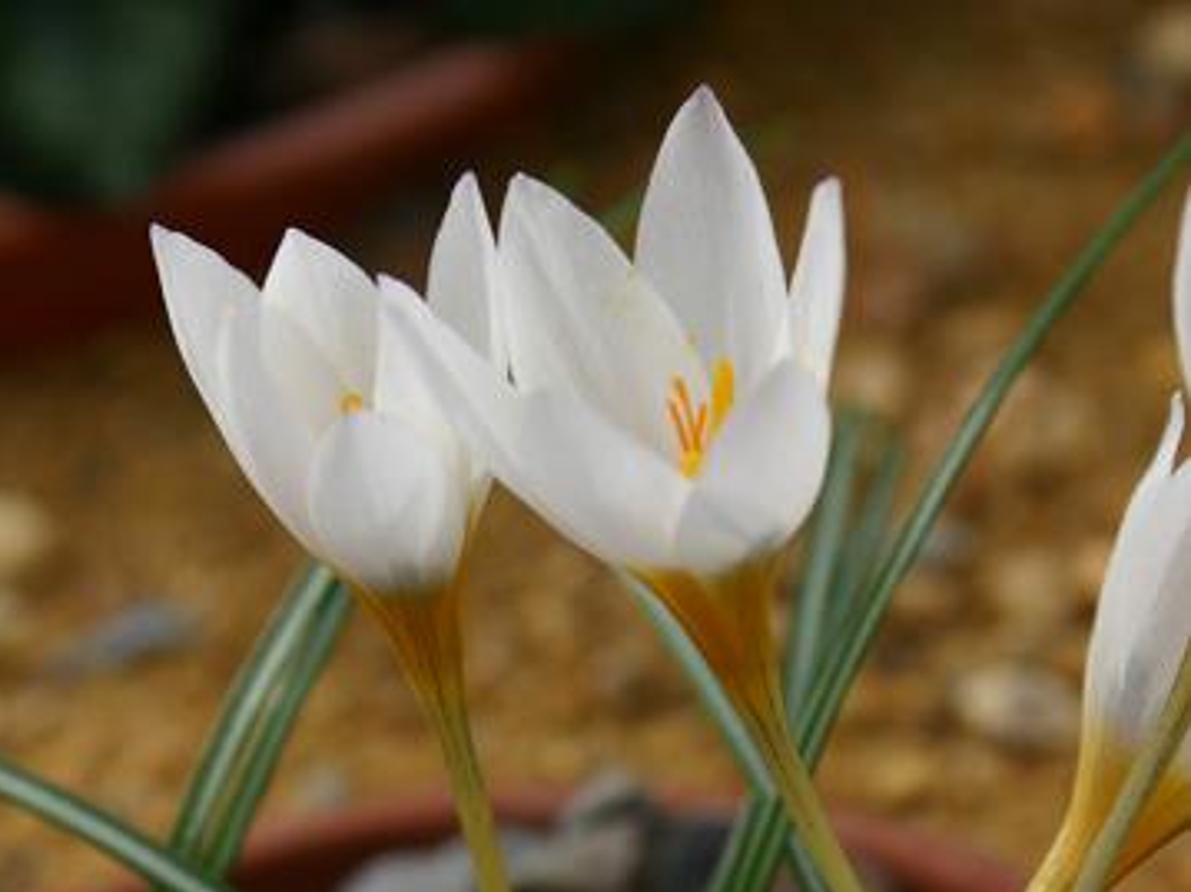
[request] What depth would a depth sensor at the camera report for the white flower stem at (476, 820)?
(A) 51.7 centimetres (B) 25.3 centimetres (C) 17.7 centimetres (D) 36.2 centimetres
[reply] D
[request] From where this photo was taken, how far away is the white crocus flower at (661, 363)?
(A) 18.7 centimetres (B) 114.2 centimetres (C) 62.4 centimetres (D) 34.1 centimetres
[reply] D
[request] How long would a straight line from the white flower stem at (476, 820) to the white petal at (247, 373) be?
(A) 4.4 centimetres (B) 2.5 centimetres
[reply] A
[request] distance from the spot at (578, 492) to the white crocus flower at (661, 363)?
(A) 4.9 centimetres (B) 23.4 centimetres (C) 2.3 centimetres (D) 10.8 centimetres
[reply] C
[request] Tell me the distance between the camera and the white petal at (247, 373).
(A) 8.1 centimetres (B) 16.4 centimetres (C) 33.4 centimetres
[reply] C
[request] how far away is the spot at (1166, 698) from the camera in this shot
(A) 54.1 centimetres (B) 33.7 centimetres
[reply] B
